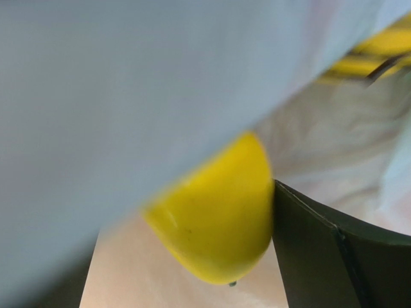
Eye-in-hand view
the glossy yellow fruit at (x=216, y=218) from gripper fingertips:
4.3 centimeters
